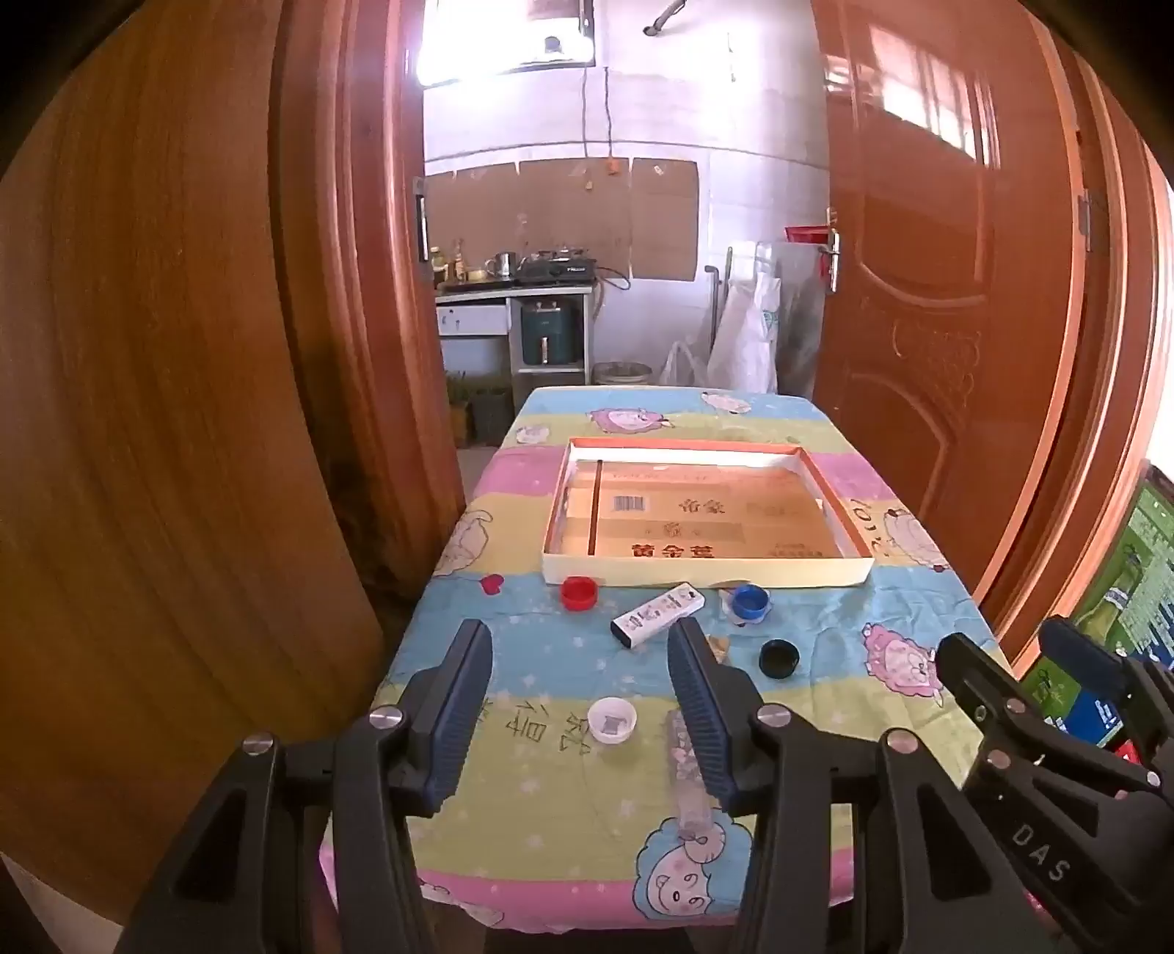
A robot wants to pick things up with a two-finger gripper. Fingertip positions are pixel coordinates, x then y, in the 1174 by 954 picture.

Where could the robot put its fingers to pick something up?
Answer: [[746, 648], [807, 675]]

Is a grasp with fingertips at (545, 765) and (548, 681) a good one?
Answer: No

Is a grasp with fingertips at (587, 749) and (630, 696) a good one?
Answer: Yes

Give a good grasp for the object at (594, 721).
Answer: [[570, 720], [652, 724]]

